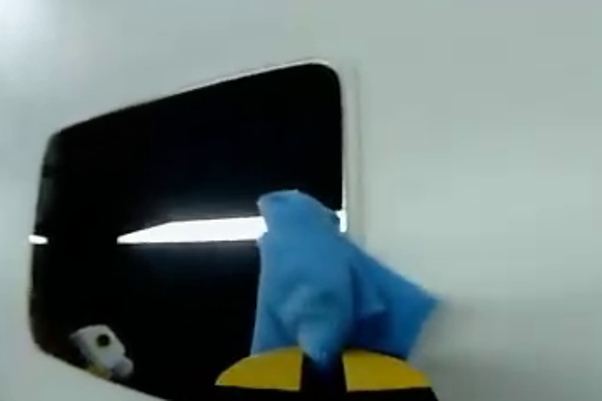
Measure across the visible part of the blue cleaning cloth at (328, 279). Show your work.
True size ≈ 5.0 cm
Edge pixels: (260, 276), (415, 284)
Size in the image = √((415 − 260)² + (284 − 276)²) = 155 px
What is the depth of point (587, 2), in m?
0.125
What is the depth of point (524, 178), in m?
0.123
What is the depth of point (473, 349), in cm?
11.4
